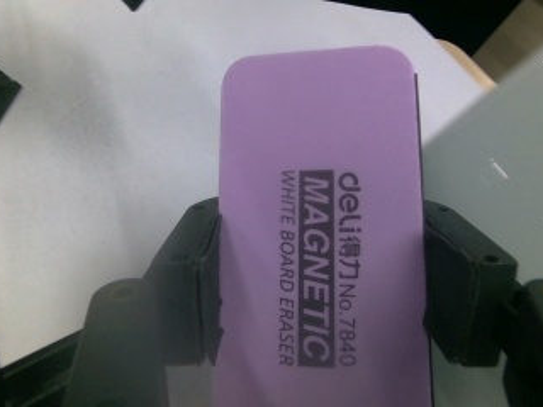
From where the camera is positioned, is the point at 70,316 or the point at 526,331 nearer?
the point at 526,331

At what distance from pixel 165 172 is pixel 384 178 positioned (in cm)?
13.1

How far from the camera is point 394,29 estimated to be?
15.54 inches

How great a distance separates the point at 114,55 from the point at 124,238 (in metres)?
0.131

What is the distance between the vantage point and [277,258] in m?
0.077

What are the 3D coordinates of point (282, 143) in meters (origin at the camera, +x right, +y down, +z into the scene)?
(0.002, -0.013, 0.081)

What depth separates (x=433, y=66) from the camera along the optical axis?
367 millimetres

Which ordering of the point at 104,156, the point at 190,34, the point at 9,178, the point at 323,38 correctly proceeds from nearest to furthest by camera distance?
the point at 9,178 < the point at 104,156 < the point at 190,34 < the point at 323,38

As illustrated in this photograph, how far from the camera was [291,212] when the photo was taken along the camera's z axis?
78 mm

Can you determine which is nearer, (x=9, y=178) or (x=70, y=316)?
(x=70, y=316)

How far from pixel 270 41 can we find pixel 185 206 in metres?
0.182

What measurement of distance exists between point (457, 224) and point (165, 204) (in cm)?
12.9

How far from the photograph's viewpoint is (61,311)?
131mm

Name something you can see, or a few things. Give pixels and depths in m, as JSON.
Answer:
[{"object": "eraser", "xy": [318, 229], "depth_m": 0.076}]

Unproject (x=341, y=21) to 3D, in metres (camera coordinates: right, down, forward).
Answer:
(0.070, -0.181, 0.361)

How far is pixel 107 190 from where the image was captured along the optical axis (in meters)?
0.166

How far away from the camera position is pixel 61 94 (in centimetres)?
19.4

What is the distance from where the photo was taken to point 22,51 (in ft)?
0.671
